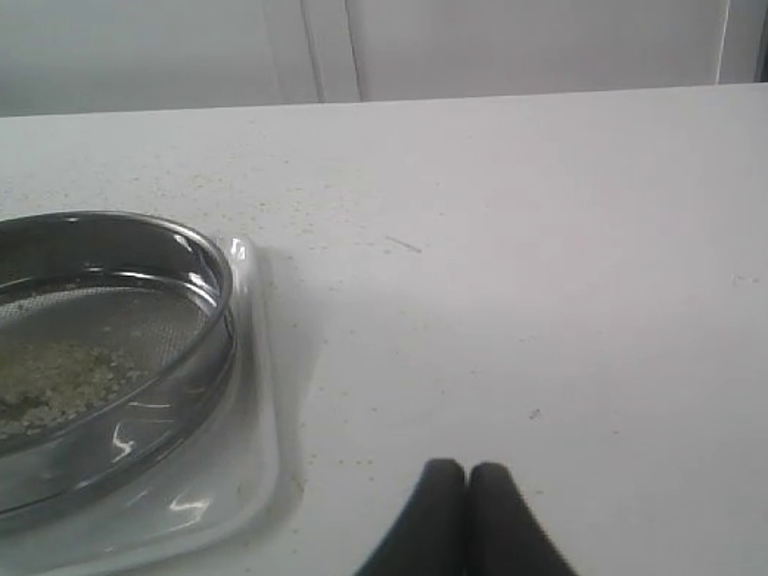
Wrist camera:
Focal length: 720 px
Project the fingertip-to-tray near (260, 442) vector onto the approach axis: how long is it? 8 inches
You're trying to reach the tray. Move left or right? left
